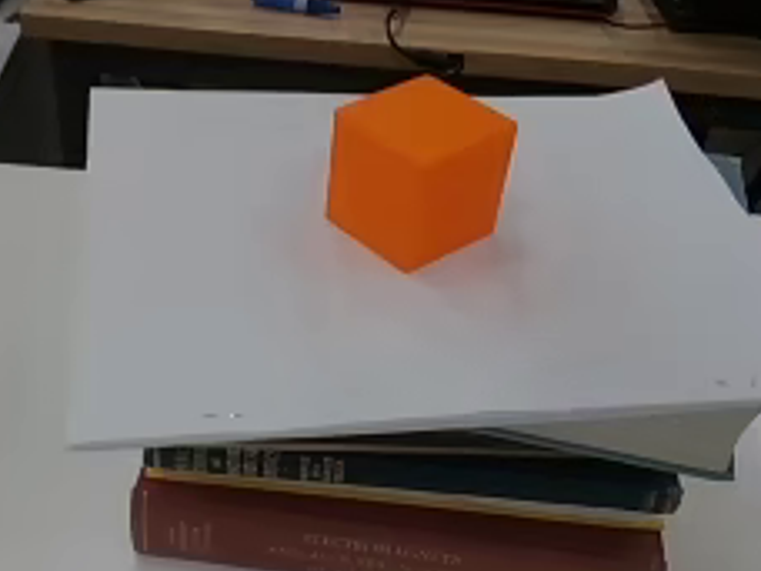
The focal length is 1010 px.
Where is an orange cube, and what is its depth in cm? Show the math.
Position in the image: (418, 171)
Edges: (394, 266), (437, 80)
Apparent span = sqrt((437 - 394)^2 + (266 - 80)^2) = 191 px
True span: about 7.6 cm
Distance = focal length * true span / apparent span = 1010 * 7.6 / 191 = 40.2 cm
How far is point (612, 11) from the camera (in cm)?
120.3
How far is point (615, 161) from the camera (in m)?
0.451
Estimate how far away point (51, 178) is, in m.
0.734
